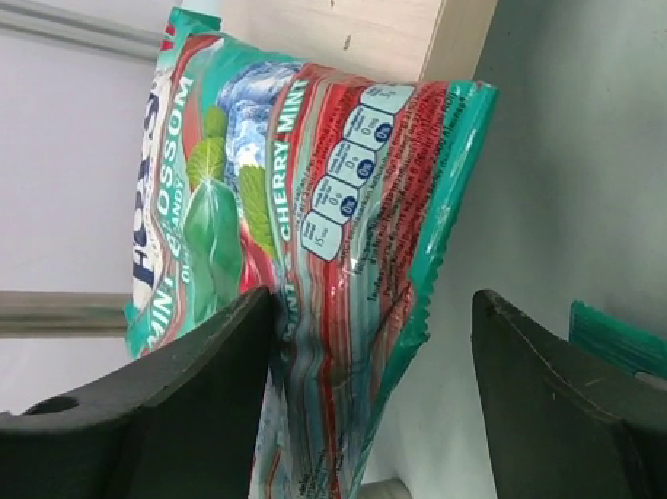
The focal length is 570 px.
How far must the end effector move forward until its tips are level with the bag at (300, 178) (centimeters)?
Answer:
Estimated 1.5 centimeters.
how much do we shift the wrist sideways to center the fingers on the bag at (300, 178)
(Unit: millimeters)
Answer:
Close to 17 millimeters to the left.
